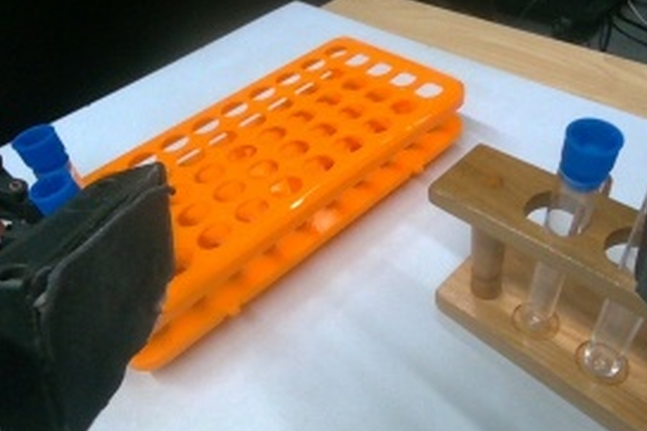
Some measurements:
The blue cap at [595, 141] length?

2.2 centimetres

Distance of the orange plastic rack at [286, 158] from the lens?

29.1 centimetres

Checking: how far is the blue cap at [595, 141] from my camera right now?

15.5 centimetres

